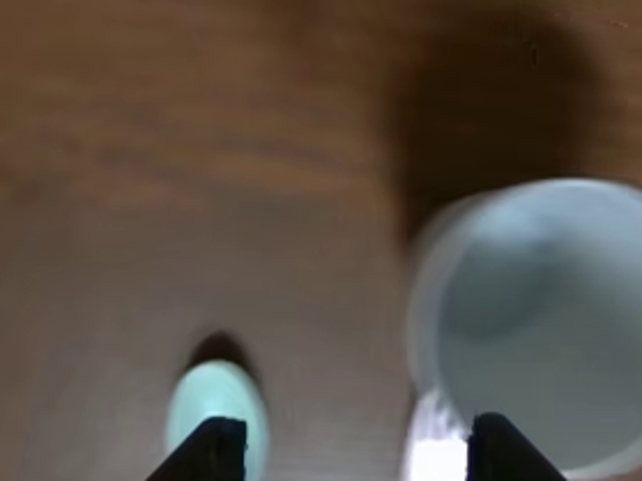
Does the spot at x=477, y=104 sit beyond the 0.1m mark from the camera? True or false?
true
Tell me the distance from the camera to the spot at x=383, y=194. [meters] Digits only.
0.265
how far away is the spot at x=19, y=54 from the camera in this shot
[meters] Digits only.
0.253
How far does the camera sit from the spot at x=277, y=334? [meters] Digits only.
0.270
